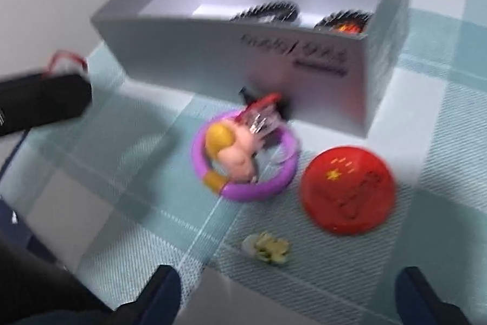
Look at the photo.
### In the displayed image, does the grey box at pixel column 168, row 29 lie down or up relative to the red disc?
up

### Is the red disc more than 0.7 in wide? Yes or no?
Yes

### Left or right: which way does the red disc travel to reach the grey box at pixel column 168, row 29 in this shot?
left

